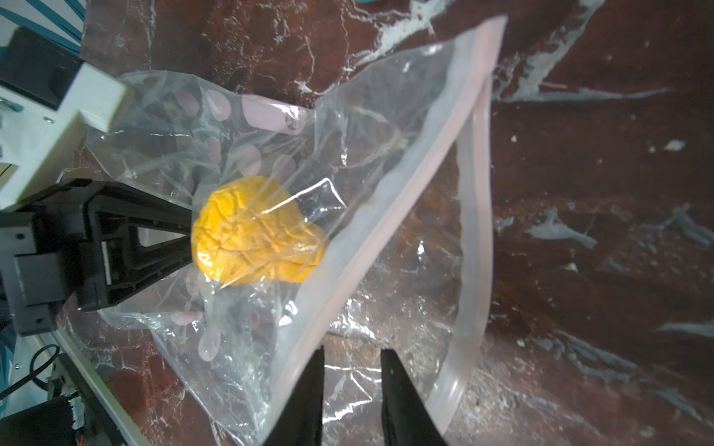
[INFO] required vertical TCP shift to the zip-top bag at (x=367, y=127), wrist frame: 2.5 inches up
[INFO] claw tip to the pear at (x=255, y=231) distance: 3.3 inches
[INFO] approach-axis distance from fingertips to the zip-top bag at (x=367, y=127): 4.4 inches
